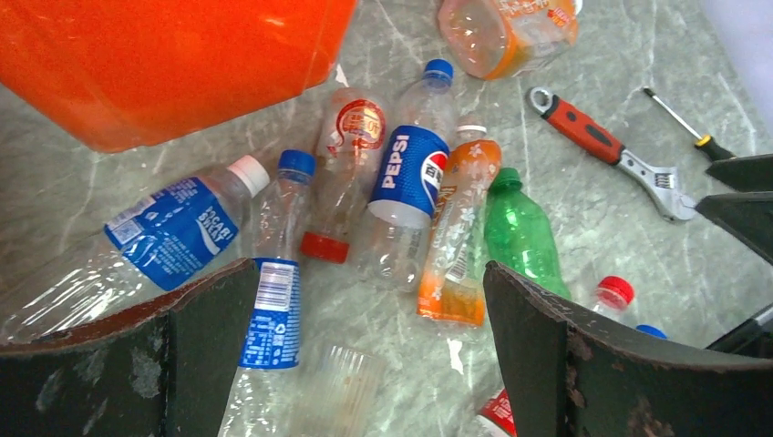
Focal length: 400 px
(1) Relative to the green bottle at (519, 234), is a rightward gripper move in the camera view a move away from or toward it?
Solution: toward
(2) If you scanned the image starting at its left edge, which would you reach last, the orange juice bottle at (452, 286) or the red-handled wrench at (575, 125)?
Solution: the red-handled wrench
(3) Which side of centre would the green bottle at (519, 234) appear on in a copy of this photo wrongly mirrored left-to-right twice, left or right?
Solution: right
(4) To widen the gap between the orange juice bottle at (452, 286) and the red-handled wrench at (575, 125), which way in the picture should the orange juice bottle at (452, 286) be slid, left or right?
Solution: left
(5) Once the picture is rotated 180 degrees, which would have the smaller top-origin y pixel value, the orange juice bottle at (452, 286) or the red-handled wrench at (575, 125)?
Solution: the orange juice bottle
